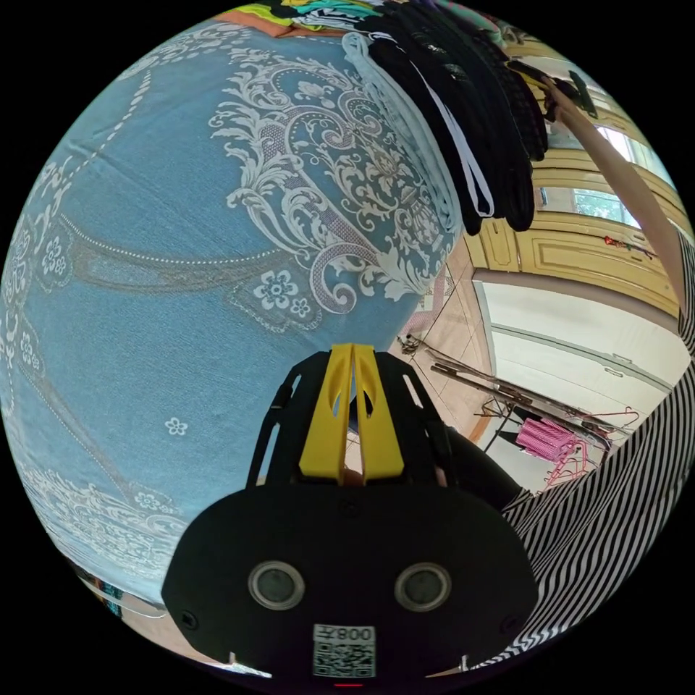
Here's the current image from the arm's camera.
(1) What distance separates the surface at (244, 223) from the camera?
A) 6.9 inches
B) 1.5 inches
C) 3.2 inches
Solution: A)
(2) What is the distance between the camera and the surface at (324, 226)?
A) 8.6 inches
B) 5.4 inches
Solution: A)
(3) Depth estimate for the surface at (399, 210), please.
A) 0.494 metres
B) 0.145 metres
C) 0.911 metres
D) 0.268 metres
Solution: D)
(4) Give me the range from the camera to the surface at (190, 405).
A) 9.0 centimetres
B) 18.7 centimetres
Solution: B)
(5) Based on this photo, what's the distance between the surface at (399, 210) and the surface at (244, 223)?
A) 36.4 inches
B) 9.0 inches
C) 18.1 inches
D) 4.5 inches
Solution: B)
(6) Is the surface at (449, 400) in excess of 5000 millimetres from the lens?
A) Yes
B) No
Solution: B)
